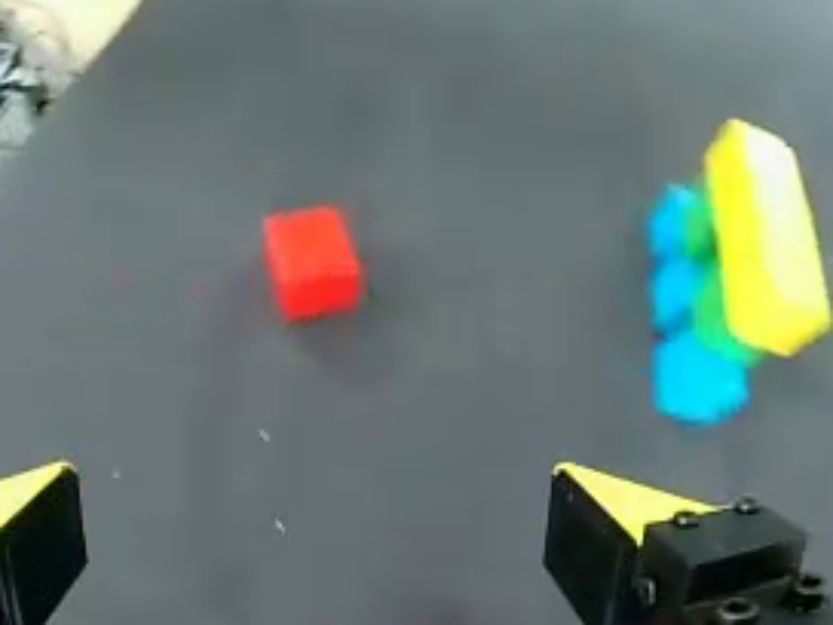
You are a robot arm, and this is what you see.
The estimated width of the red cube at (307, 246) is 0.03 metres.
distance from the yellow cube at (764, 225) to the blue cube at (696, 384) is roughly 0.08 metres
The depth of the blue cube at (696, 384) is 0.25 metres.
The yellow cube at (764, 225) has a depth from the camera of 0.21 metres.
